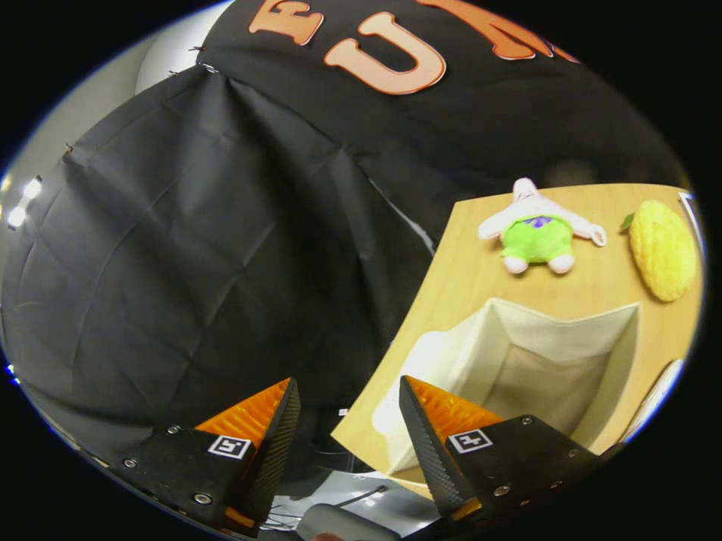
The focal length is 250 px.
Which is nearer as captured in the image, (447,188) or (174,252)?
(174,252)

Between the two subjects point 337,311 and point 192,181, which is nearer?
point 192,181

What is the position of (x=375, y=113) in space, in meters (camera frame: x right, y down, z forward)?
(0.059, -0.604, 0.669)

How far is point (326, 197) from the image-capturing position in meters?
0.90

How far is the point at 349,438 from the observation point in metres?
0.41

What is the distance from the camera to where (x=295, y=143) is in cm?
80.6

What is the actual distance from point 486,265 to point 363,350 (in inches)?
26.22

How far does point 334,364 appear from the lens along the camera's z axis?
87.6cm

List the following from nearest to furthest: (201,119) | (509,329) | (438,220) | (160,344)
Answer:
(509,329)
(160,344)
(201,119)
(438,220)

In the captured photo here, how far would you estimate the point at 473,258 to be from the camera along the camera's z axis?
21.11 inches

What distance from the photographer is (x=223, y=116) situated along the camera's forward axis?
2.148 ft

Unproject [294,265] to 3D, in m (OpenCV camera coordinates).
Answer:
(-0.225, -0.020, 0.817)

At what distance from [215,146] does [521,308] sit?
0.98 m

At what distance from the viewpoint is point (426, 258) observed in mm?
1154

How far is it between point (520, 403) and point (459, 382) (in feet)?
0.55

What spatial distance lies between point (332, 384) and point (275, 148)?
1070mm

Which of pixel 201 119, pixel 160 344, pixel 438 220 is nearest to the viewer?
pixel 160 344

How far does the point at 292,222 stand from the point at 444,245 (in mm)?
513

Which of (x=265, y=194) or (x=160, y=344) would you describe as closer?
(x=160, y=344)

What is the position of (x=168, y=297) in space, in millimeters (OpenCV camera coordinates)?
(-562, 83, 558)

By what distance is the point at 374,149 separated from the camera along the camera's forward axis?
82.7cm

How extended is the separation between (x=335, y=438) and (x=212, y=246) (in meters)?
0.70

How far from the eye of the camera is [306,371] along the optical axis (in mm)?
803
